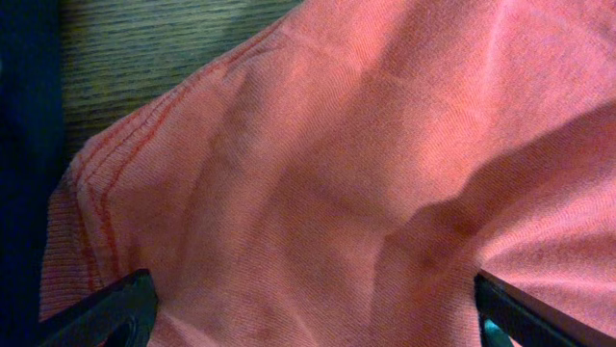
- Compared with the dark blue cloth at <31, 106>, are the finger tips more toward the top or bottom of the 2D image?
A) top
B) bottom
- B
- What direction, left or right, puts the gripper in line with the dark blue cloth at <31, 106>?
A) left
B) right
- A
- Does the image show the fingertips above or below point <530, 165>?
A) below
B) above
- A
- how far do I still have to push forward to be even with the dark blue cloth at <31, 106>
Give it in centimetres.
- 1.8 cm.
